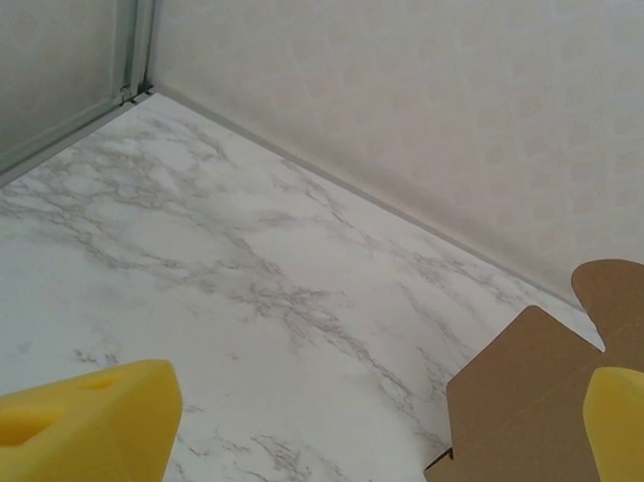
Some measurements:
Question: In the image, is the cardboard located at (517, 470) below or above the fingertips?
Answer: Below

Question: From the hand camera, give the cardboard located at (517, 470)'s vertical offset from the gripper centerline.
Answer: 21.6 centimeters down

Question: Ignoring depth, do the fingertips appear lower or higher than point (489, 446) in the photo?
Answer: Higher

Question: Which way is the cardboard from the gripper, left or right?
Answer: Right

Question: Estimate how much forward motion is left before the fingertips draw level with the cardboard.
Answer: 13.0 centimeters

